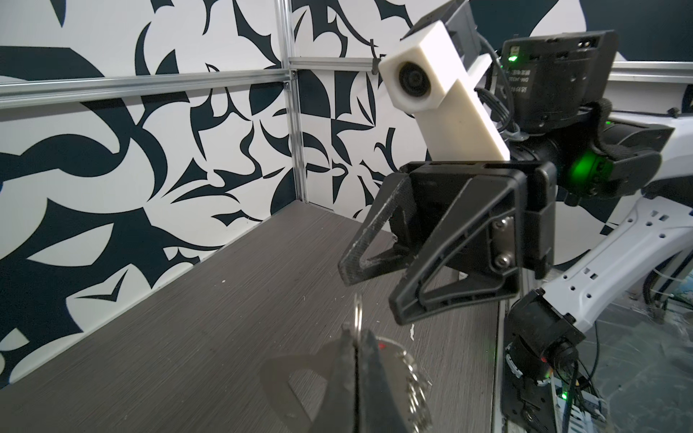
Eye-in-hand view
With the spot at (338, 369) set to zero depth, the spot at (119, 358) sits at 37.5 centimeters.
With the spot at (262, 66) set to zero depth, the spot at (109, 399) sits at -32.5 centimeters.
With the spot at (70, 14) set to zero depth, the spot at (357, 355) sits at -31.2 centimeters.
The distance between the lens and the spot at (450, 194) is 15.3 centimeters.
